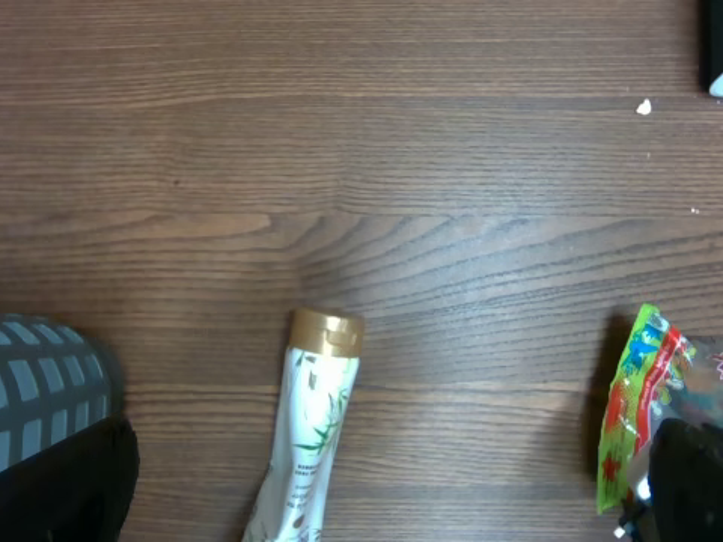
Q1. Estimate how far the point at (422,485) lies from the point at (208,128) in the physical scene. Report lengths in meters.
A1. 0.301m

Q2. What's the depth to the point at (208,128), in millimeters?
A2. 366mm

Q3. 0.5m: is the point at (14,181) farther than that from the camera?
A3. No

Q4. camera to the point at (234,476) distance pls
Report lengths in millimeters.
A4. 349mm

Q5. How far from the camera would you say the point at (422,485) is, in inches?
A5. 13.5in

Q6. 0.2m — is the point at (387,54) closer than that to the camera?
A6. No

